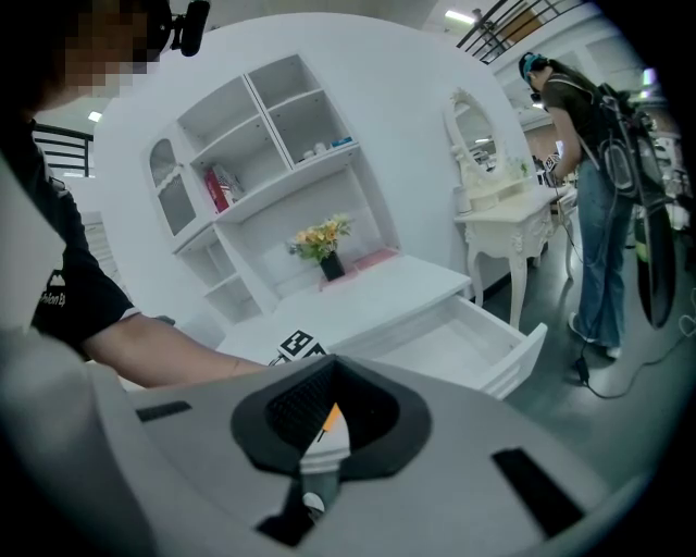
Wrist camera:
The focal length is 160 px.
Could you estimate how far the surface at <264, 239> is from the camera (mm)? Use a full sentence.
Looking through the camera, the surface at <264, 239> is about 865 mm away.

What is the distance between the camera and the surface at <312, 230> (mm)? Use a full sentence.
The surface at <312, 230> appears at a camera distance of 626 mm.

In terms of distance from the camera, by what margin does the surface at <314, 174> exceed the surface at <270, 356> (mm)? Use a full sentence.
Along the viewing axis, the surface at <314, 174> lies beyond the surface at <270, 356> by 261 mm.

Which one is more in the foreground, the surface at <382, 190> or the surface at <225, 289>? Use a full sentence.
Of the surface at <382, 190> and the surface at <225, 289>, the one in front from the camera's view is the surface at <382, 190>.

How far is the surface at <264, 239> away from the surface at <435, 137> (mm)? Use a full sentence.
The Euclidean distance from the surface at <264, 239> to the surface at <435, 137> measures 1220 mm.

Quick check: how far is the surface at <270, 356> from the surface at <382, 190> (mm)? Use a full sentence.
The straight-line distance between the surface at <270, 356> and the surface at <382, 190> is 721 mm.

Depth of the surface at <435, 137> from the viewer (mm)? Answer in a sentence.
The distance between the camera and the surface at <435, 137> comes out to 760 mm.

